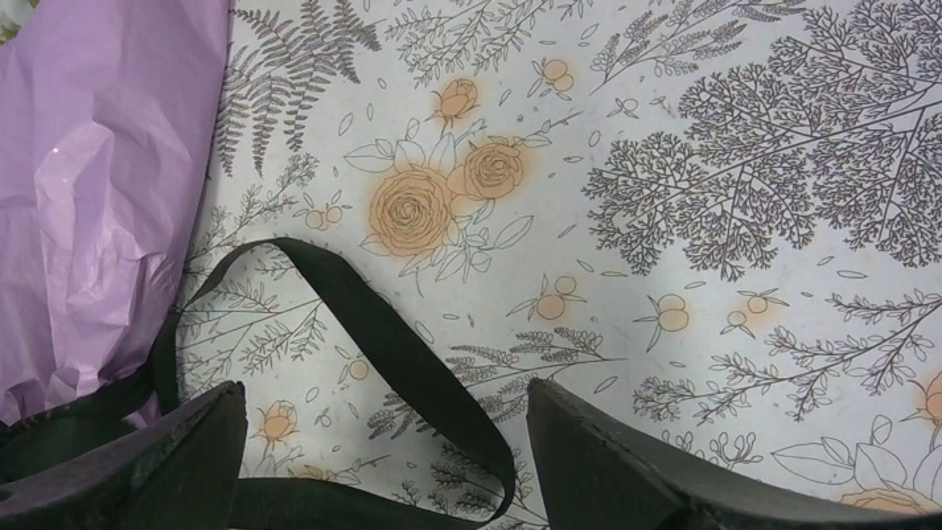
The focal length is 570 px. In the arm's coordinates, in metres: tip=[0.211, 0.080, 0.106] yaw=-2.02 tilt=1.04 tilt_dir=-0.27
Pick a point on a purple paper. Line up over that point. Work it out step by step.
Purple paper: pixel (19, 152)
Spot straight below the gripper: (458, 398)
Offset right in the image ≈ -0.204 m
Offset up in the image ≈ 0.119 m
Image right, in the arm's axes = (cos(yaw), sin(yaw)) = (cos(-2.02), sin(-2.02)) = (-0.434, -0.901)
Image up, in the arm's axes = (-sin(yaw), cos(yaw)) = (0.901, -0.434)
Move = offset right × image right + offset up × image up = -0.204 × (-0.434, -0.901) + 0.119 × (0.901, -0.434) = (0.196, 0.132) m
Goal = tip + move = (0.211, 0.080) + (0.196, 0.132) = (0.407, 0.212) m
Length of the move = √(0.196² + 0.132²) = 0.236 m
Lined up already (within 0.02 m)? 0.236 ≥ 0.02, so no
